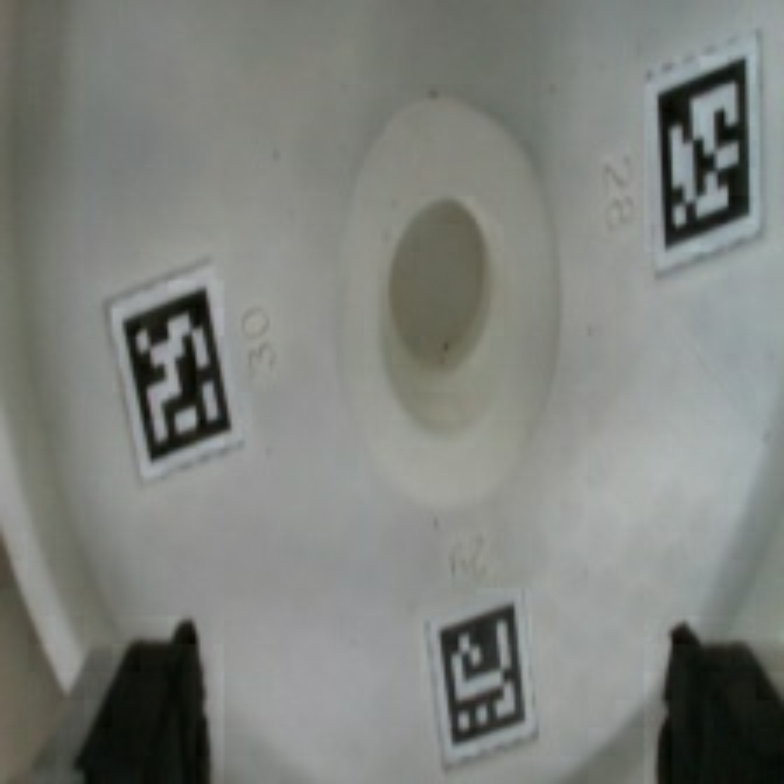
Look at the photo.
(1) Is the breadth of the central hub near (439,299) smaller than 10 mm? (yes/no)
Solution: No
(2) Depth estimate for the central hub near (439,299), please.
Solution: 130 mm or so.
